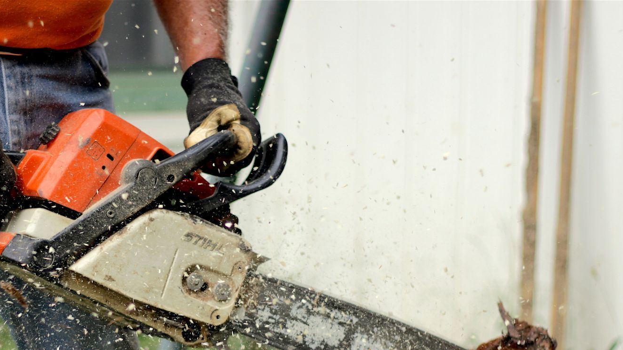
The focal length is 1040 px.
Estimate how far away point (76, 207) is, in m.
1.305
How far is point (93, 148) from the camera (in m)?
1.310
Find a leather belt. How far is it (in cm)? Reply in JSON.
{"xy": [5, 50], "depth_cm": 132.4}
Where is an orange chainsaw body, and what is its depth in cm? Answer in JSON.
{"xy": [92, 160], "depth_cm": 131.2}
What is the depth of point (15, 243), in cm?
126.0
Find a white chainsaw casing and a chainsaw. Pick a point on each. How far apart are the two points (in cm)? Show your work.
White chainsaw casing: at (157, 262), depth ≈ 130.1 cm
Chainsaw: at (181, 254), depth ≈ 131.1 cm
Gap in the image plane ≈ 3.1 cm
Depth gap = 131.1 - 130.1 = 1.0 cm
Straight-line distance = sqrt(gap in the image plane^2 + depth gap^2) = sqrt(3.1^2 + 1.0^2) = 3.3 cm
